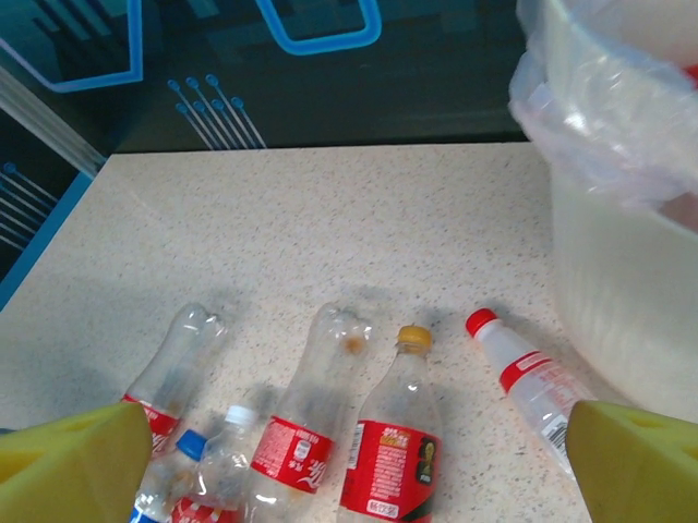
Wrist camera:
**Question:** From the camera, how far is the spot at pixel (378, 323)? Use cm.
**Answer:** It's roughly 44.6 centimetres from the lens.

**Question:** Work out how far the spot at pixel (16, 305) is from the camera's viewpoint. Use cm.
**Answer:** The depth is 67.8 centimetres.

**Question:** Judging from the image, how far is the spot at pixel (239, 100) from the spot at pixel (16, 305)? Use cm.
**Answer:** I'd say 48.8 centimetres.

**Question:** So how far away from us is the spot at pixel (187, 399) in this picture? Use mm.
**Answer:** Maybe 465 millimetres.

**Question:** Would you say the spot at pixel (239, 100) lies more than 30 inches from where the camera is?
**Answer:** no

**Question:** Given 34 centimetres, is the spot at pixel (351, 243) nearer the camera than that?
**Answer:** no

